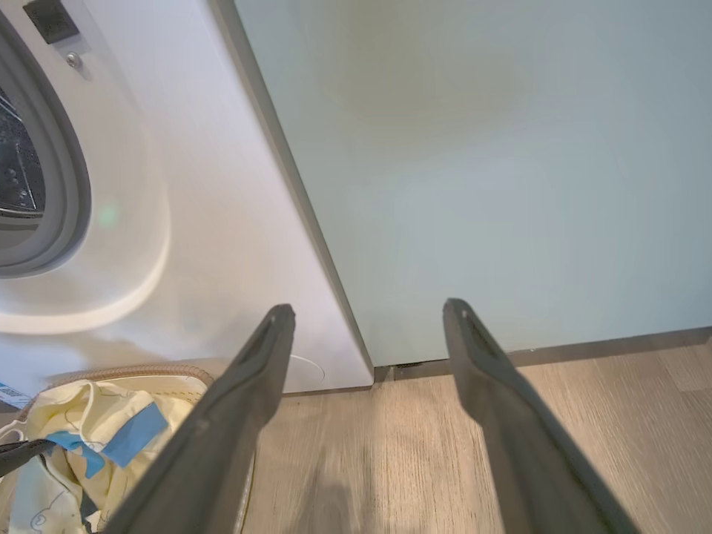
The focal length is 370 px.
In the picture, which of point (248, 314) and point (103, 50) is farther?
point (248, 314)

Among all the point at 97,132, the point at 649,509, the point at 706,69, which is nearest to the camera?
the point at 706,69

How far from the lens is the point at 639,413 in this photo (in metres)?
0.413

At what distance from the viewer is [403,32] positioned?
0.184m

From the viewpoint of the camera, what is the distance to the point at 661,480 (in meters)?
0.363

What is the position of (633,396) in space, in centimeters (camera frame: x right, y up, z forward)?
(34.9, -16.3, 42.7)

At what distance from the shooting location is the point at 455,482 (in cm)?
41.2

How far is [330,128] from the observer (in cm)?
22.4

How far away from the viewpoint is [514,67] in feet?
0.638

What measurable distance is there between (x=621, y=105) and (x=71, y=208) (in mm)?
410

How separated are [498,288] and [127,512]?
32.6 cm

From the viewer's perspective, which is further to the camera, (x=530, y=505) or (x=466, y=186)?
(x=466, y=186)

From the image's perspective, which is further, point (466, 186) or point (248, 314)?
point (248, 314)

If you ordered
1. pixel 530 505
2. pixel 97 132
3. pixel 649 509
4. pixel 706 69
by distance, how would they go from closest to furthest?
pixel 530 505
pixel 706 69
pixel 97 132
pixel 649 509

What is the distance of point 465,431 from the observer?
44.6 cm

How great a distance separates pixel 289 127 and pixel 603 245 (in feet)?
0.877

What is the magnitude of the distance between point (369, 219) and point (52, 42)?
0.733ft

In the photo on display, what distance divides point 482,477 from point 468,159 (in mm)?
370

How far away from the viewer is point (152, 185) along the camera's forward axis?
275mm

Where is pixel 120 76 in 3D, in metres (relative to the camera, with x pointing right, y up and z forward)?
(-0.143, 0.116, 0.220)

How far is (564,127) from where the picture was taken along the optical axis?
0.718ft

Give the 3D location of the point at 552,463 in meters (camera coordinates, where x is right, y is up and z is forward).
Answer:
(0.033, -0.033, 0.058)

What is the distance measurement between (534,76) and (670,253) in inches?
8.84
